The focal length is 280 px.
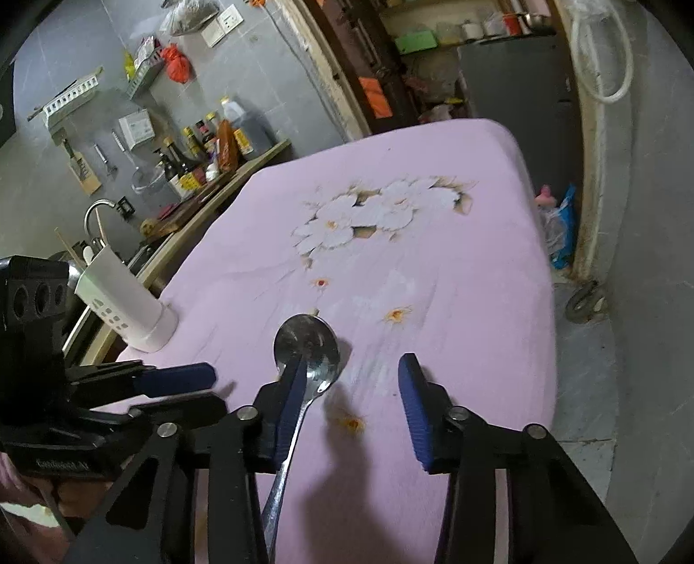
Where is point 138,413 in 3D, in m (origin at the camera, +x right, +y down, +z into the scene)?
(-0.096, 0.060, 0.088)

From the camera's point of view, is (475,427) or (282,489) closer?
(475,427)

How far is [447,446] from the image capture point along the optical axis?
6.4 cm

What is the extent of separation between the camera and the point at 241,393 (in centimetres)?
16.2

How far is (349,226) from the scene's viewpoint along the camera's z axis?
0.830ft

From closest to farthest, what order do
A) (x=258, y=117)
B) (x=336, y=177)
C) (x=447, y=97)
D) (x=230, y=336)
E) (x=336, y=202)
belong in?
(x=230, y=336), (x=336, y=202), (x=336, y=177), (x=258, y=117), (x=447, y=97)

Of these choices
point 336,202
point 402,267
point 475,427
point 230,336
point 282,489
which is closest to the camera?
point 475,427

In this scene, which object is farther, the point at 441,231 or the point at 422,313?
the point at 441,231

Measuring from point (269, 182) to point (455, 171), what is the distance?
337 millimetres

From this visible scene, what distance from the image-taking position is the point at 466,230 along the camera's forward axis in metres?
0.182

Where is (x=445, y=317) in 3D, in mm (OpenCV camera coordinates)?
(53, 19, 140)

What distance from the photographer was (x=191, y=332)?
0.246 meters

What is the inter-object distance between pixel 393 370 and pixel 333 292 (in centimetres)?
7.8

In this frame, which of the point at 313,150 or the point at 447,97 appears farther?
the point at 447,97

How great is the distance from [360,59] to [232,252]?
1383 mm

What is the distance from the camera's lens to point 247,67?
63.4cm

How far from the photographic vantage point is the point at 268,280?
0.243 m

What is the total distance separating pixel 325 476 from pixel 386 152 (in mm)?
367

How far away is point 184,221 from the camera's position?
0.586 meters

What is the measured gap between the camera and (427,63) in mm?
1311

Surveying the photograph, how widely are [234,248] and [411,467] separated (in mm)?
328

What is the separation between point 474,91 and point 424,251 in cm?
98.1

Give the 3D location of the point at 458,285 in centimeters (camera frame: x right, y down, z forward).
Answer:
(6.5, 0.2, 15.2)
